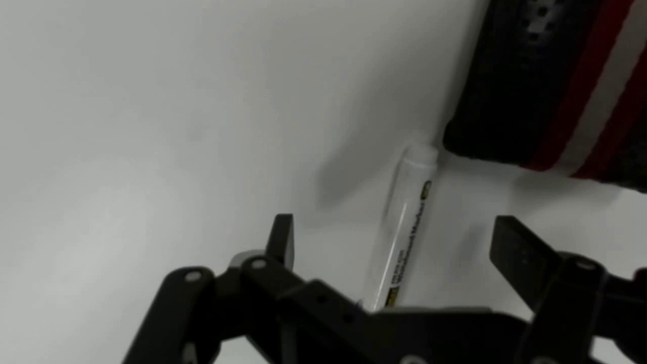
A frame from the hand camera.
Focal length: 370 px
What distance separates the dark folded wallet @ (531, 96) from the camera? Reply in plain English.

That's 13.2 centimeters.

Checking: how far is the spot at pixel (166, 165) from my camera right now? Reply in plain English.

Close to 17.2 centimeters.

Which of the marker @ (405, 218) or the spot at pixel (616, 139) is the shorter distance from the camera? Reply in plain English.

The spot at pixel (616, 139) is closer to the camera.

